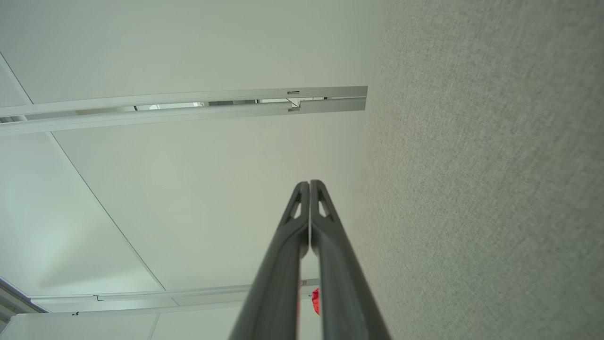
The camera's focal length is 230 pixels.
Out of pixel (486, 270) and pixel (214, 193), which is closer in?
pixel (486, 270)
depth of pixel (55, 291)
49.2 inches
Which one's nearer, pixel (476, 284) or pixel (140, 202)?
pixel (476, 284)
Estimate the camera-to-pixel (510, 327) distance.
5.6 inches
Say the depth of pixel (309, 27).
23.6 inches
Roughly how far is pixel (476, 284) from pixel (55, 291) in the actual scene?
78.1 inches
